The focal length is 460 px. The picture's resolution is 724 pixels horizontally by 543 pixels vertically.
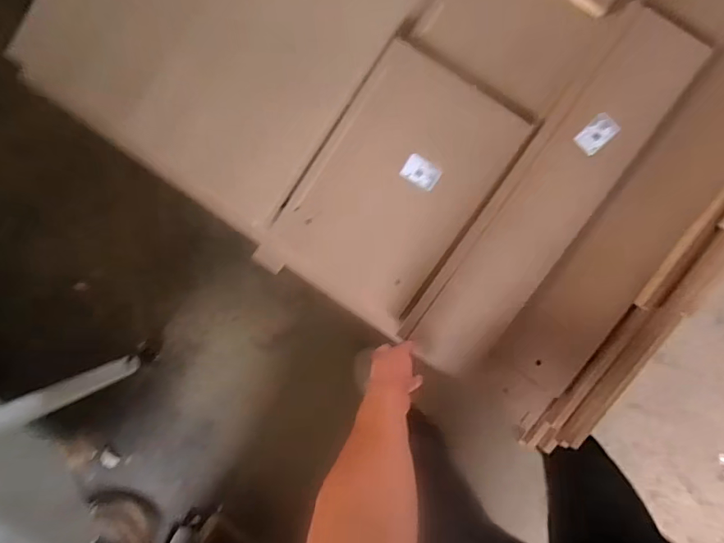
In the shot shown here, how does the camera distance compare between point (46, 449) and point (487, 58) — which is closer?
point (487, 58)

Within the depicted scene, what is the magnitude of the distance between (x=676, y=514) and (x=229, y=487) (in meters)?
1.31

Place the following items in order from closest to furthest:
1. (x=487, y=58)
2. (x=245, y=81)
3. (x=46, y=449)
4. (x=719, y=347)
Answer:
(x=487, y=58) < (x=245, y=81) < (x=46, y=449) < (x=719, y=347)

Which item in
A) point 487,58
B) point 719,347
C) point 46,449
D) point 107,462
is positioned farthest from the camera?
point 107,462

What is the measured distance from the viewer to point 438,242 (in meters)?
0.83

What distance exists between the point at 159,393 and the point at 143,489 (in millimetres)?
312

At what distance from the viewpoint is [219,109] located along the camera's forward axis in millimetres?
875

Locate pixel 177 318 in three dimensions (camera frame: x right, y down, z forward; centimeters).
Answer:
(-57.1, 14.7, 139.8)

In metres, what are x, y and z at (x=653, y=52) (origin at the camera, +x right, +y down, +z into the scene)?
(0.450, -0.338, 0.737)

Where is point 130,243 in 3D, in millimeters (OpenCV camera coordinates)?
(-861, -103, 1683)

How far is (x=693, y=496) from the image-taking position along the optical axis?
1260mm

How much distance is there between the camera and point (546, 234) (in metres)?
0.79

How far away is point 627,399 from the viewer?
1276mm

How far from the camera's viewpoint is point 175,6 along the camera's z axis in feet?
2.92

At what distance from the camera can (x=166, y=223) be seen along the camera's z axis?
1521 mm

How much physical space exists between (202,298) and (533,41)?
1.07 m

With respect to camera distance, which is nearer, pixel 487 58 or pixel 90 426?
pixel 487 58

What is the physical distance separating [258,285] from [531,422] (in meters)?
0.87

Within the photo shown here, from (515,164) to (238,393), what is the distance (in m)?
1.09

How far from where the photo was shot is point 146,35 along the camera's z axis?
89.6 cm

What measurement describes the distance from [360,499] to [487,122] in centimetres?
64.6

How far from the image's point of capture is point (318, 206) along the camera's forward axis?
0.84m

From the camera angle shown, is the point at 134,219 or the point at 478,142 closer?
the point at 478,142
